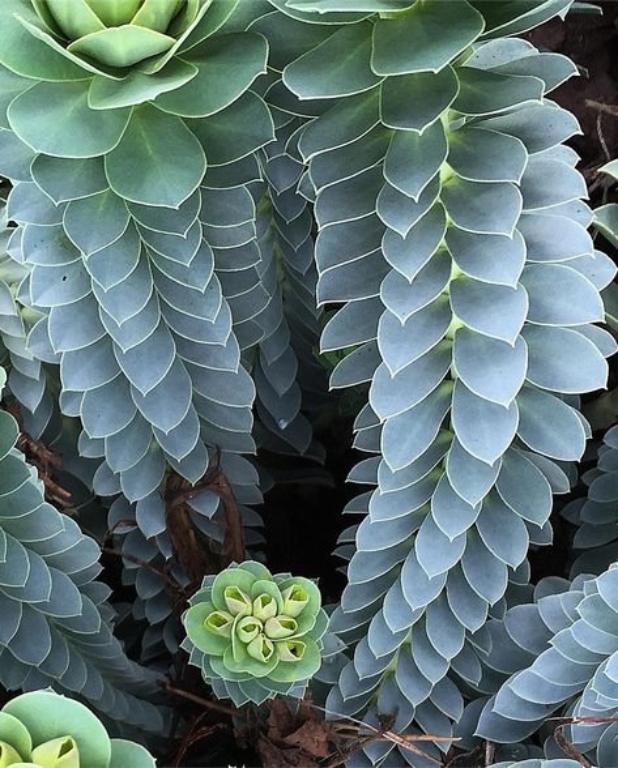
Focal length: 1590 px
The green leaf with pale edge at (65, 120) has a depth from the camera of 289 mm.
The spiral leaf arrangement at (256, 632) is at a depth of 320 mm.
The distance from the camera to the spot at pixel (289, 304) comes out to 406 mm.
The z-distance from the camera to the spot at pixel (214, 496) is 380 mm.
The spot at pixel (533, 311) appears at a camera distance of 309 mm.
